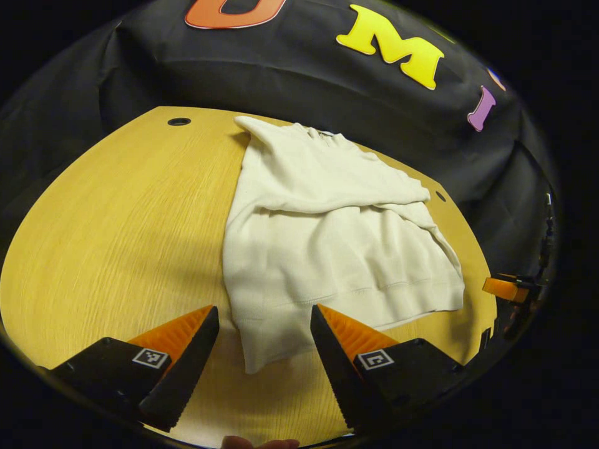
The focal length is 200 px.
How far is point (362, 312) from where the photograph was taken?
0.577ft

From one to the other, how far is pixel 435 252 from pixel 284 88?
0.544 metres

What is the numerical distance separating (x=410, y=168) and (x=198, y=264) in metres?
0.733

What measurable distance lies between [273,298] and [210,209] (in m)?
0.129

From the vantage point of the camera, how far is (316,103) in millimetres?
456

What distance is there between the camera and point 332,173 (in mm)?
323

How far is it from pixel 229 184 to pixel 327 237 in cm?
14.4

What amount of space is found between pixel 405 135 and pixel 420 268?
53.3cm

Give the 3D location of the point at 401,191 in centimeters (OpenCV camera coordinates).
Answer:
(21.4, -7.8, 37.3)

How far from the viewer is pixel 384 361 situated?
0.210 feet

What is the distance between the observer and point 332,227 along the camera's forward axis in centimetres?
23.3

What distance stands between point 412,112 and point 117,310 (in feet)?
2.620

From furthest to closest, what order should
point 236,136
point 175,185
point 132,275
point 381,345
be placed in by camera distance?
1. point 236,136
2. point 175,185
3. point 132,275
4. point 381,345

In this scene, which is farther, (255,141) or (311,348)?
(255,141)

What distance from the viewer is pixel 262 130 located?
0.919 ft

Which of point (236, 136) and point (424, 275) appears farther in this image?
point (236, 136)

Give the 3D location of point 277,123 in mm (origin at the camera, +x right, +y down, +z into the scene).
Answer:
(-48, -297, 452)

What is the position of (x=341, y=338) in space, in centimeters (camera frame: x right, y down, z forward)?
(2.8, 7.5, 9.8)

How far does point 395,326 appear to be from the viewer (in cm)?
17.7

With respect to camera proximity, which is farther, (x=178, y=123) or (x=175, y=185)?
(x=178, y=123)

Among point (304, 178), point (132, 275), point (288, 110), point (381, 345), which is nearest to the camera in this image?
point (381, 345)

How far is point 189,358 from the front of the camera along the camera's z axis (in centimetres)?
6.9

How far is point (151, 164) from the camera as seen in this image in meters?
0.219
